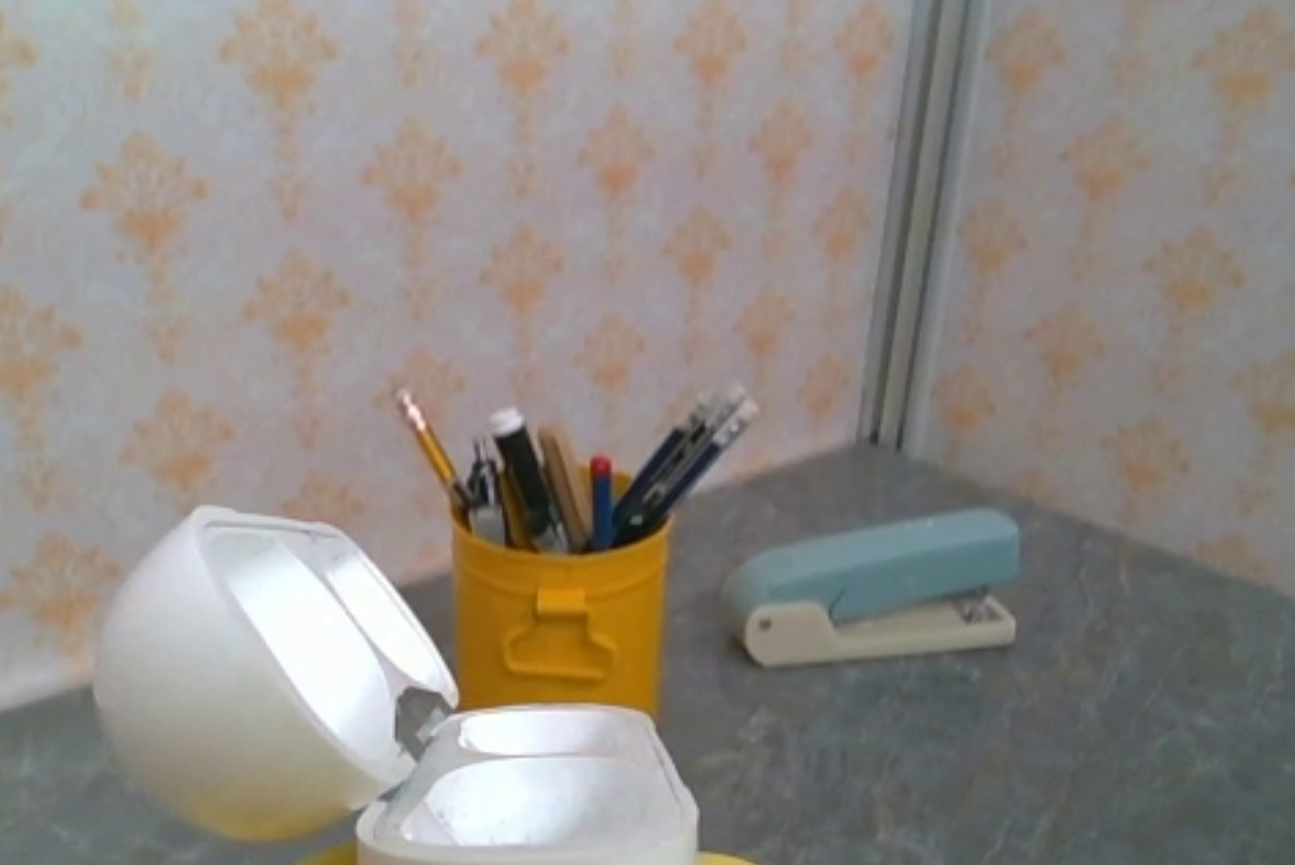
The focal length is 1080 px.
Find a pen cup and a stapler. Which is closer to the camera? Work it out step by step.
Pen cup: pixel (558, 627), depth ≈ 41.3 cm
Stapler: pixel (882, 591), depth ≈ 54.0 cm
Comparison: 41.3 < 54.0
Closer: pen cup
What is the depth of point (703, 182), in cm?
70.2
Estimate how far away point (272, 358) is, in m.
0.571
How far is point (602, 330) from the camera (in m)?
0.695
